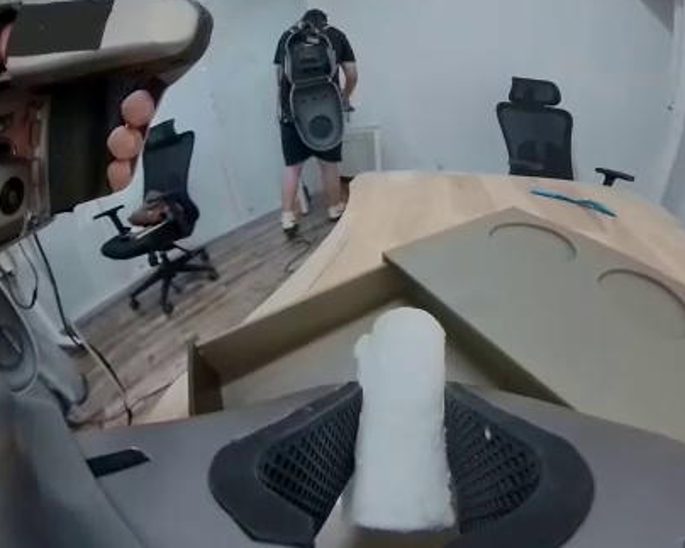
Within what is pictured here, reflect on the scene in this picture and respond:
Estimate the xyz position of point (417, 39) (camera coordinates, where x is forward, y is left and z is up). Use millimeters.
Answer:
(1590, -527, 1960)

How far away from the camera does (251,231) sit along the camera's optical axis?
89.42 inches

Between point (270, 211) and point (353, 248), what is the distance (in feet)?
8.224

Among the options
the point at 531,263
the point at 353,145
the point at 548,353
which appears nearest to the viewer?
the point at 548,353

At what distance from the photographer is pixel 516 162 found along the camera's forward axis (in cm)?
92.3

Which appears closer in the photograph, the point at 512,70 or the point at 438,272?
the point at 438,272

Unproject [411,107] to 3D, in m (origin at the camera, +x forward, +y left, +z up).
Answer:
(1.989, -0.565, 1.512)

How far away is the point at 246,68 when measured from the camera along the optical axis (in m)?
1.885

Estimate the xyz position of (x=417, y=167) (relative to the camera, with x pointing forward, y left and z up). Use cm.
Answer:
(228.7, -70.8, 104.9)

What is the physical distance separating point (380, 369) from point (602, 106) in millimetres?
2173

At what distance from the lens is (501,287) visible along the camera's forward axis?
14.8cm

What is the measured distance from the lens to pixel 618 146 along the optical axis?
97.3cm

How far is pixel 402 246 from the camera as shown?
0.208m

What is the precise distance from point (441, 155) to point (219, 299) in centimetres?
208.9

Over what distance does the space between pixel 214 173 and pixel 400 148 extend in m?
1.740

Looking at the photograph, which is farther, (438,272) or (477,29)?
(477,29)

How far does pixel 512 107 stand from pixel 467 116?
69.4 cm

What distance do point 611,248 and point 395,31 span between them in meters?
2.589

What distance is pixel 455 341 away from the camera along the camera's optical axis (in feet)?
0.537

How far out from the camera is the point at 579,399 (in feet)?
0.258

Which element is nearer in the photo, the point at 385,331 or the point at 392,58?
the point at 385,331

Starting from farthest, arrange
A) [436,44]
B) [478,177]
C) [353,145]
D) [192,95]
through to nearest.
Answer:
[353,145]
[192,95]
[436,44]
[478,177]

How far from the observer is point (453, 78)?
1.591 m
